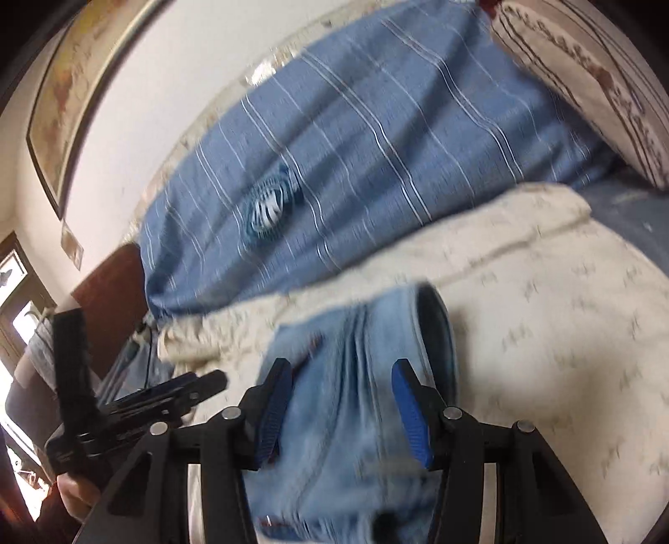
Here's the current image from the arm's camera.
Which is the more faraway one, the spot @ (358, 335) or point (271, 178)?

point (271, 178)

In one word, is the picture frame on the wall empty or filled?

Filled

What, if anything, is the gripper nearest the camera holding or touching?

It appears to be touching blue denim fabric.

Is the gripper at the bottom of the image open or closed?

It is open.

